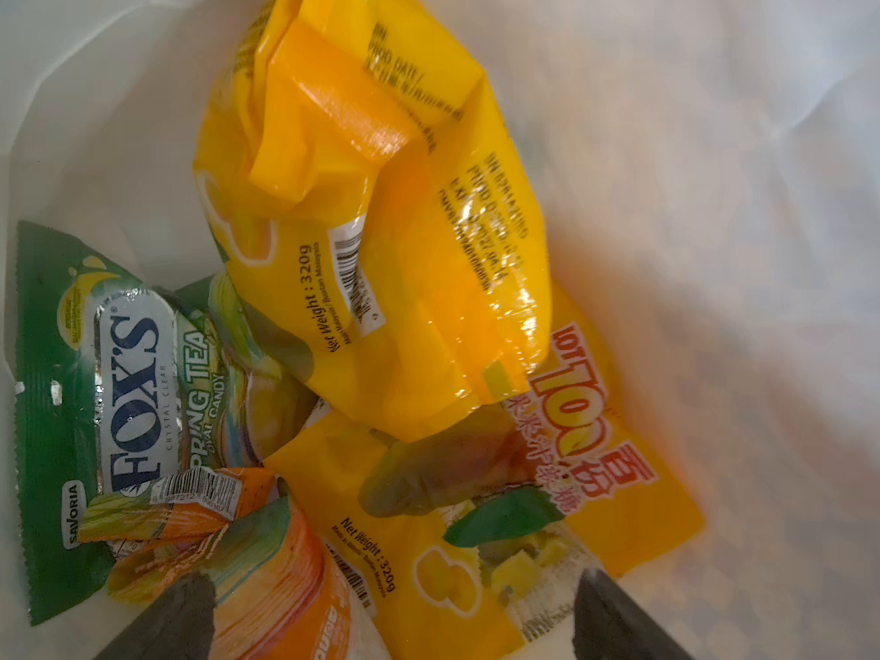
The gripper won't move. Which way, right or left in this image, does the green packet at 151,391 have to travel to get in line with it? right
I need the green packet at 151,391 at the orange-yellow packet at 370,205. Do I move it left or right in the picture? right
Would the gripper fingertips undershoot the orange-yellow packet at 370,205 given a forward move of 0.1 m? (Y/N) N
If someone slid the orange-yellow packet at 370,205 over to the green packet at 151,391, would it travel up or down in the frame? down
